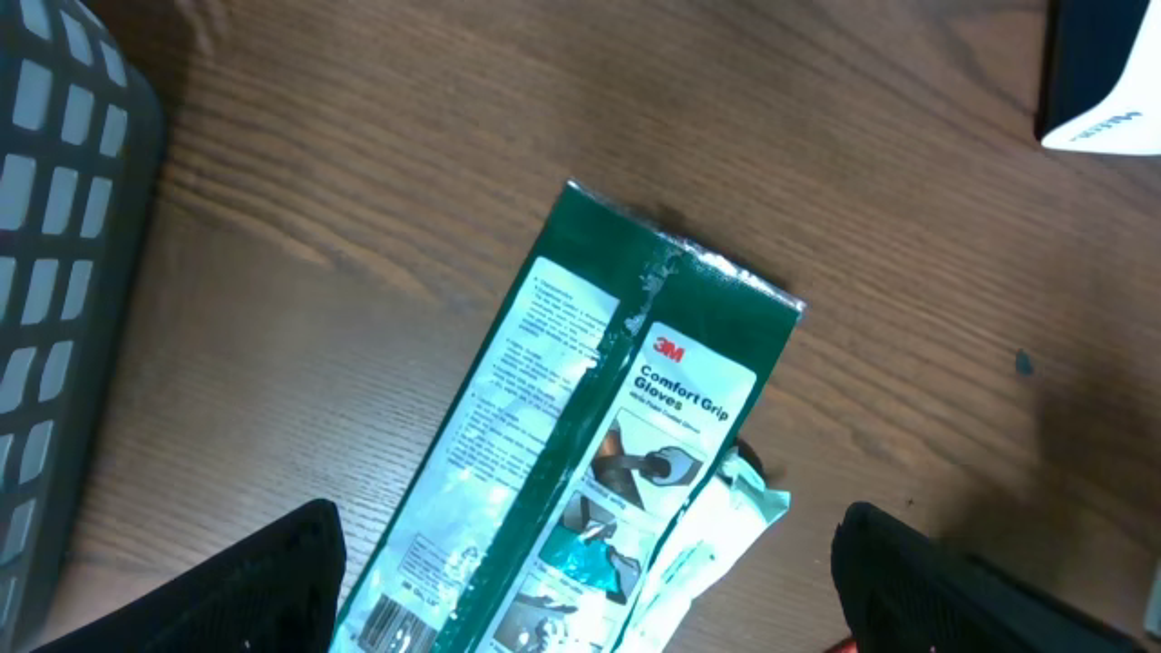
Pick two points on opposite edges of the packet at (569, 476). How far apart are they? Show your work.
Actual size ~ 12.9 cm
Opposite edges: (448, 413), (670, 529)
Size in the image = sqrt((670 - 448)**2 + (529 - 413)**2) = 250 px
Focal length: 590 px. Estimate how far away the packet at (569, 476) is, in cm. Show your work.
Depth = focal length * actual size / size in the image = 590 * 12.9 / 250 = 30.4 cm
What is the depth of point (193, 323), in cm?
30.7
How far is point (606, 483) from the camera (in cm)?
29.4
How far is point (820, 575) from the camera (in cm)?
33.7
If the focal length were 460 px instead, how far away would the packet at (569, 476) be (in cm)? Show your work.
Depth = focal length * actual size / size in the image = 460 * 12.9 / 250 = 23.7 cm
